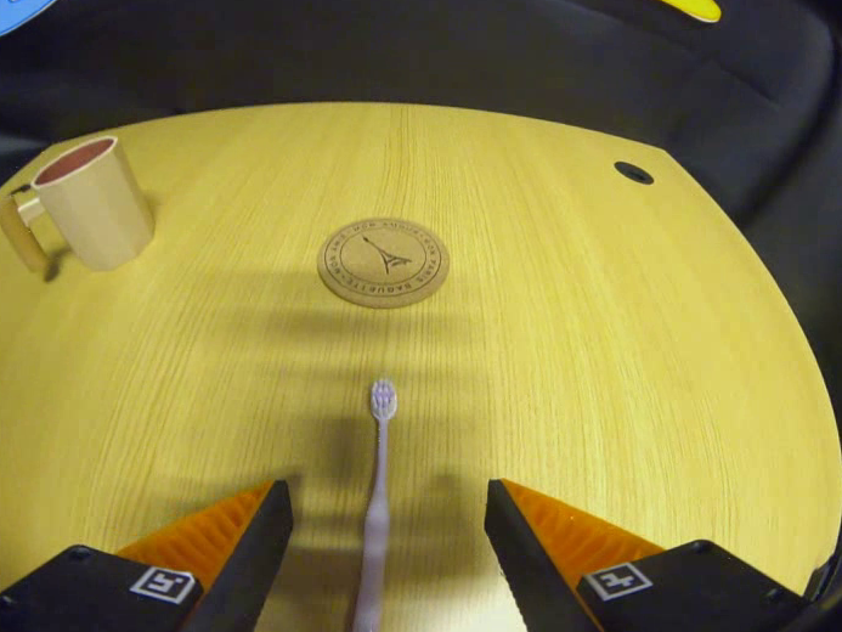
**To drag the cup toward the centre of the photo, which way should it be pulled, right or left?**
right

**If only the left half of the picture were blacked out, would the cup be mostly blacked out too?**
yes

